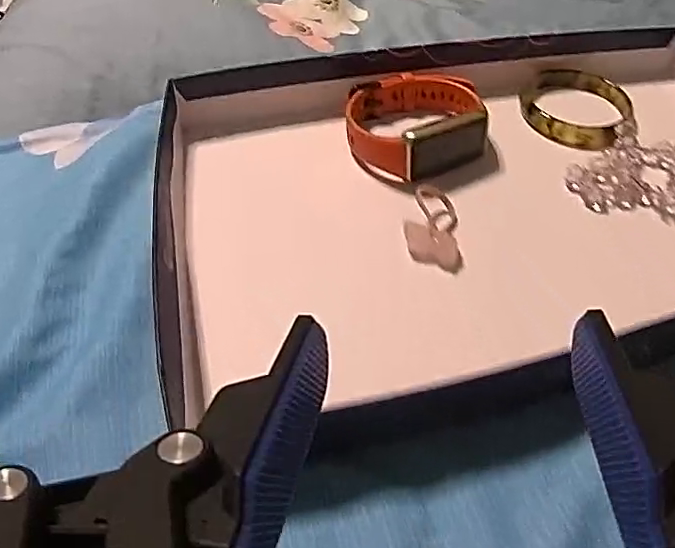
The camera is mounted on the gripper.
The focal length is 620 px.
Judging by depth only, is the point at <270, 184> nearer to the viewer than the point at <239, 306>?
=> no
Camera distance of the point at <150, 123>? No need to be exact.
=> That's 12 in.
If you measured from the camera, would the point at <259, 483> or the point at <191, 208> be closer?
=> The point at <259, 483> is nearer.
How far into the scene is the point at <642, 145>, counting from the camera? No need to be exact.
=> I'd say 11 in.
